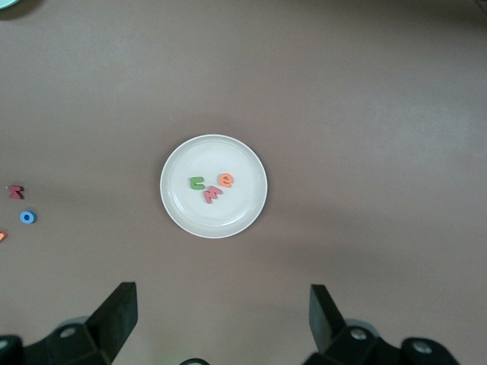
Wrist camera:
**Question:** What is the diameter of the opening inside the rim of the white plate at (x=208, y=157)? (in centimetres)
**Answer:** 19

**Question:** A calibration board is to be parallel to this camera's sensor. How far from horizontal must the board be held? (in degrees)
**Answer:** 11

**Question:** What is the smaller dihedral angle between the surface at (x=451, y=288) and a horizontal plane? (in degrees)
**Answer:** 0

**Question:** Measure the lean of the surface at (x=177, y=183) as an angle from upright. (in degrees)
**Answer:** 78

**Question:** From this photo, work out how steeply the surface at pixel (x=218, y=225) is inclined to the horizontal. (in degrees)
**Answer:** 20

